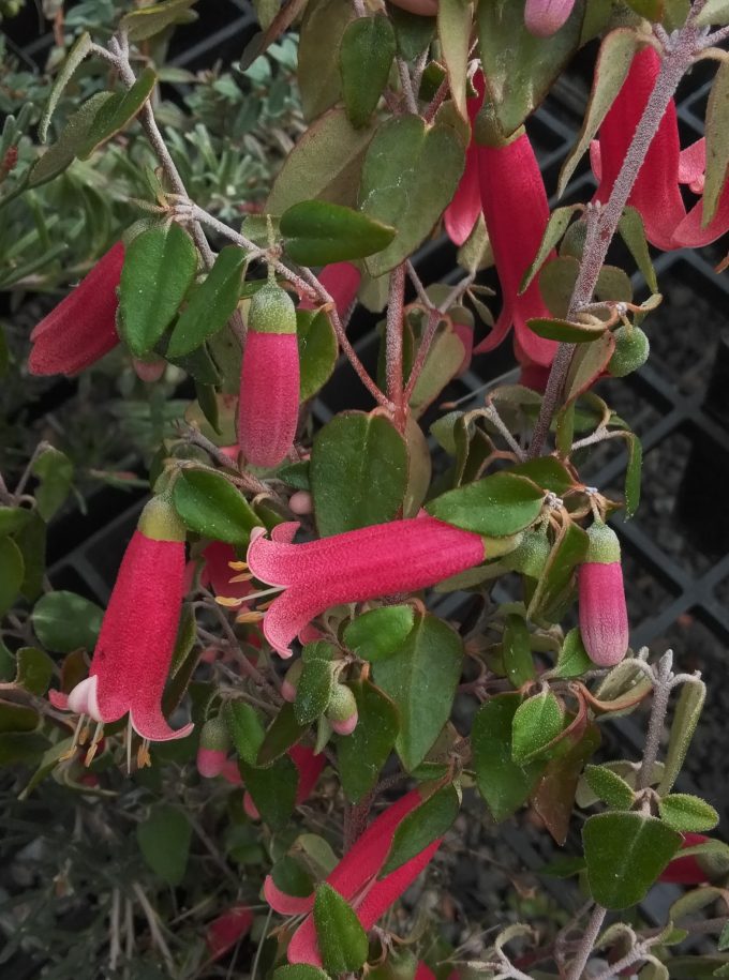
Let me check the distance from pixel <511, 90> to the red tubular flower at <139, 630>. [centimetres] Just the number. 8.9
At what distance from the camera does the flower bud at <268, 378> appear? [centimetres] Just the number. 19.6
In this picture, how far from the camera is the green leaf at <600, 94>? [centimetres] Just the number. 18.0
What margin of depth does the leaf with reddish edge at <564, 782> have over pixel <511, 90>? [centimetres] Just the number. 4.0
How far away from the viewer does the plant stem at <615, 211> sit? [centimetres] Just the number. 19.4
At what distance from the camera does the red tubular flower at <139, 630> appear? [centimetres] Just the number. 21.3
